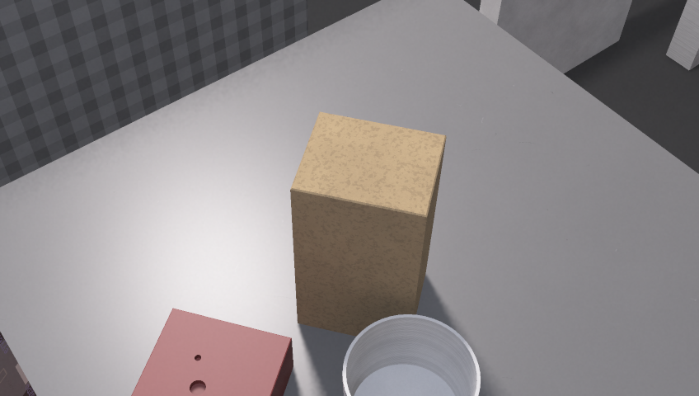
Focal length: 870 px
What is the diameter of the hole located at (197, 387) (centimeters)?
0.9 centimetres
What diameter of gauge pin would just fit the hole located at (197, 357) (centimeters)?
0.4 centimetres
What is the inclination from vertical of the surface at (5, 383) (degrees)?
0 degrees
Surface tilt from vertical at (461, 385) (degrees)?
5 degrees
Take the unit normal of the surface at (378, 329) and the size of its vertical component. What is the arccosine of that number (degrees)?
88 degrees
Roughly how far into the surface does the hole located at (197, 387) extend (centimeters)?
0.4 centimetres
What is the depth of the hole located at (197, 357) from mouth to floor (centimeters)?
0.4 centimetres
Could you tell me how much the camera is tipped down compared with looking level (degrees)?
51 degrees
